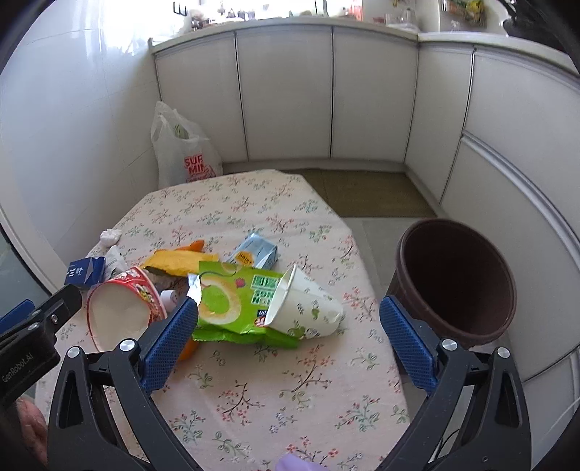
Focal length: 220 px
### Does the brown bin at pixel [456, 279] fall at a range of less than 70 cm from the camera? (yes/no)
yes

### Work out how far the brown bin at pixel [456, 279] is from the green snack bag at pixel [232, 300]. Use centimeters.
approx. 48.2 cm

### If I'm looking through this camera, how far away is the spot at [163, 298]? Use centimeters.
approx. 26.4 cm

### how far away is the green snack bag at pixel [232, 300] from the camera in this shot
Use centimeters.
approx. 25.9 cm

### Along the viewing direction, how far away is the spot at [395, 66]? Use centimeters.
approx. 69.9 cm

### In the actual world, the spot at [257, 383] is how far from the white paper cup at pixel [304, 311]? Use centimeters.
approx. 10.8 cm

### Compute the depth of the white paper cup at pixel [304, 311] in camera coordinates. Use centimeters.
approx. 24.3 cm

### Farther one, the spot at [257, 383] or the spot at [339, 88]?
the spot at [339, 88]

